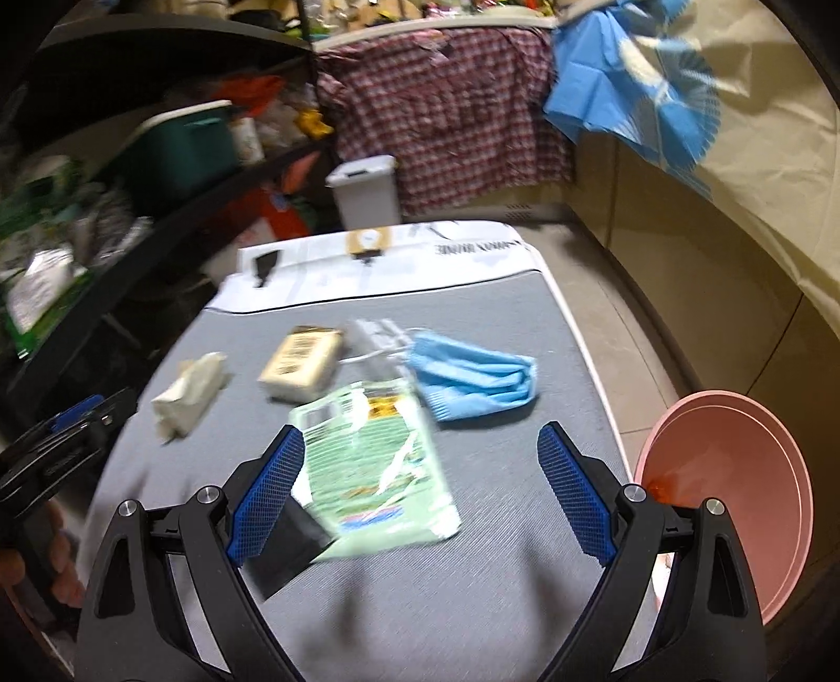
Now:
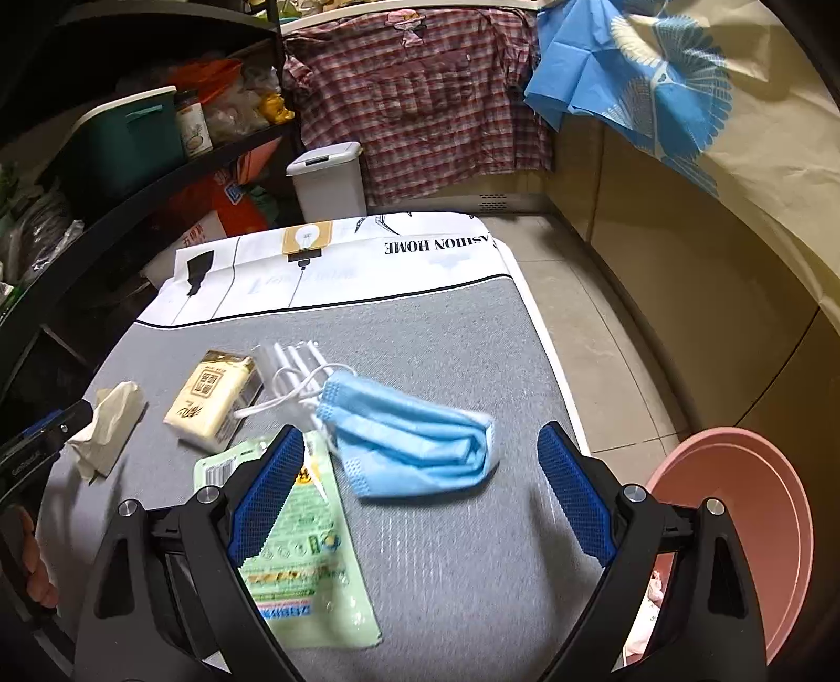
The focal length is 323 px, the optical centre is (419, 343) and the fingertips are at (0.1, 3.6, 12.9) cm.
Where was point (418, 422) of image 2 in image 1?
[483, 363]
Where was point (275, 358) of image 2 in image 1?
[361, 328]
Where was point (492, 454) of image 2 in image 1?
[535, 384]
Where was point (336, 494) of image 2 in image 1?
[422, 420]
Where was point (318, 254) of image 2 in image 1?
[379, 254]
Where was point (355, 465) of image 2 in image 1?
[438, 396]
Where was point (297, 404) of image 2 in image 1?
[384, 358]
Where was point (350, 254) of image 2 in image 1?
[408, 254]
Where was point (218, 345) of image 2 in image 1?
[302, 323]
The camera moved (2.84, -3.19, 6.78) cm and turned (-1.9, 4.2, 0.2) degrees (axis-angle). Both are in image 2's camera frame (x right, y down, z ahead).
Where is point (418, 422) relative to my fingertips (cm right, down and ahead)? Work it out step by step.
Same point in image 1: (483, 363)
Lens distortion: small
With the camera's turn undone = (483, 363) rotated by (1.9, -4.2, -0.2) degrees = (459, 352)
Disparity in y = 352 - 422 = -70 px
Pixels from centre = 352 - 343 = 9 px
Depth = (focal length * move down - pixels from centre * move ahead) / disparity = (323 * (-3.19) - 9 * 6.78) / (-70) = (-1030.37 - 61.02) / (-70) = -1091.39 / (-70) = 15.6 cm
Right of the camera = (x - centre x) * depth / focal length = (418 - 419) * 15.6 / 323 = 0.0 cm
Down from the camera = (y - centre y) * depth / focal length = (422 - 343) * 15.6 / 323 = 3.8 cm
From the fingertips = (right, down, depth) - fingertips = (0.0, 3.8, 15.6) - (0.1, 3.6, 12.9) = (-0.1, 0.2, 2.7) cm
Would closing now pinch that exact spot? no
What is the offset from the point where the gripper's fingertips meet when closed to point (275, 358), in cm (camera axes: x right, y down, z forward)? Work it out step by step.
Same point in image 1: (361, 328)
Lens distortion: too large to triangulate
Depth by eye: about 21.2 cm
Right of the camera: about -10.1 cm
Down from the camera: about 1.0 cm
From the fingertips = (right, down, depth) - fingertips = (-10.1, 1.0, 21.2) - (0.1, 3.6, 12.9) = (-10.2, -2.6, 8.3) cm
Would closing now pinch that exact spot? no
